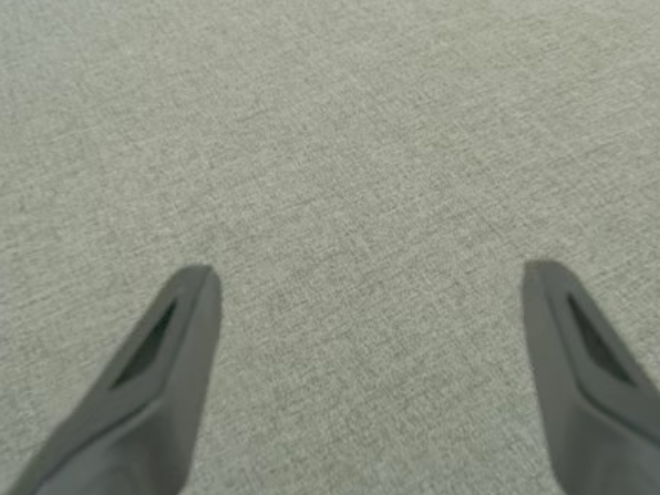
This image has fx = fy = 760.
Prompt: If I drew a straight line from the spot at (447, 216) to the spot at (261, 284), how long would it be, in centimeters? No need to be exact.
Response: 6

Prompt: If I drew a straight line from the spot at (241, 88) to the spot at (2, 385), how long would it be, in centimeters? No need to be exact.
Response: 14

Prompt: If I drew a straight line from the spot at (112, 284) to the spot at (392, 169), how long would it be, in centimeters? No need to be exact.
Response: 9

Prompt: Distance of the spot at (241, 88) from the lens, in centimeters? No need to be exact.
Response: 28

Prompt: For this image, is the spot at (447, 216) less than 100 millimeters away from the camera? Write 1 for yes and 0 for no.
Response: 0

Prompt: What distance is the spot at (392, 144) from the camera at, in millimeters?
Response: 250

